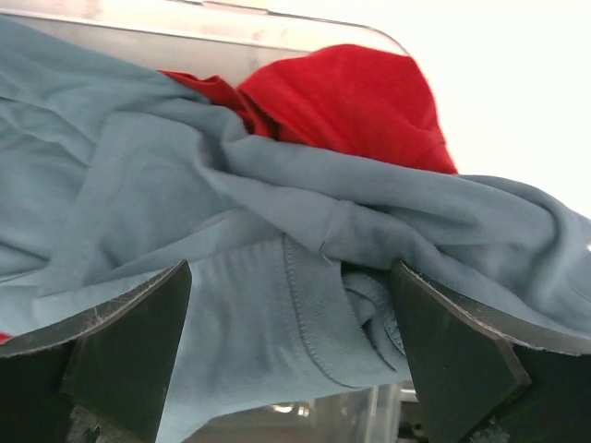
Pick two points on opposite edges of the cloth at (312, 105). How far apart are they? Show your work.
Physical size: about 4.4 cm
Edges: (305, 143), (325, 49)
Apparent size = sqrt((325 - 305)^2 + (143 - 49)^2) = 96 px
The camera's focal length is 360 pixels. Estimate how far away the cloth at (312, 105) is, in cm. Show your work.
Depth = focal length * physical size / apparent size = 360 * 4.4 / 96 = 16.5 cm
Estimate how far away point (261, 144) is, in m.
0.187
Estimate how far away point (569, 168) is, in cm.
30.2
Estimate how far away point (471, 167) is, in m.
0.294
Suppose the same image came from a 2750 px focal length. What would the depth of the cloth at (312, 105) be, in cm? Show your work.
Depth = focal length * physical size / apparent size = 2750 * 4.4 / 96 = 126.0 cm
